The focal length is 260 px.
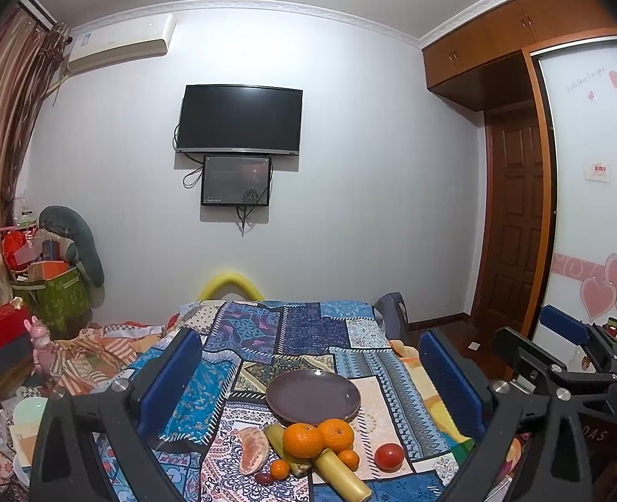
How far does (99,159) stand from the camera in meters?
1.194

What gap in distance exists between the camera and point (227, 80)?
1340 mm

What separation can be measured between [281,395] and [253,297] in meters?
1.146

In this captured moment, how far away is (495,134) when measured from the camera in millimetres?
1727

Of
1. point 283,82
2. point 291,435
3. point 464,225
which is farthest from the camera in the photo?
point 464,225

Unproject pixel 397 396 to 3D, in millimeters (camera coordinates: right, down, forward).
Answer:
(196, 321, 488)

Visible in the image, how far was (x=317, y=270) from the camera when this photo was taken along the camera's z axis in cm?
169.6

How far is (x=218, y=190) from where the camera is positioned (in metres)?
1.382

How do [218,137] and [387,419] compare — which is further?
[218,137]

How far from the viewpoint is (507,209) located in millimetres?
1703

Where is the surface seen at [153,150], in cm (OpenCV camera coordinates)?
(-94.1, -61.4, 130.2)

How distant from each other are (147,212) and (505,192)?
268.3 centimetres

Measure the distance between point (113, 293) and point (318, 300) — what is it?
140.3cm

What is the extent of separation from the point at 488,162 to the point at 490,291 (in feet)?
3.825

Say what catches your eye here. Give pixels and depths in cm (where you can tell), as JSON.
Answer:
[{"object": "smaller screen", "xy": [235, 181], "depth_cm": 139.8}, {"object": "patchwork quilt", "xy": [293, 334], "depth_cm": 76.6}, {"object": "pale yellow cane-like stick", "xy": [341, 476], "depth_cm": 26.1}, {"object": "tomato-red round fruit", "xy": [389, 456], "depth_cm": 29.8}, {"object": "small dark red fruit", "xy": [262, 478]}, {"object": "purple plate", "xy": [313, 395], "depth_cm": 50.0}]

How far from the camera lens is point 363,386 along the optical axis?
533 mm

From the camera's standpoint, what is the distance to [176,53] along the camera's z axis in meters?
1.199

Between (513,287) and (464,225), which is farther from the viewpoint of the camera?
(464,225)
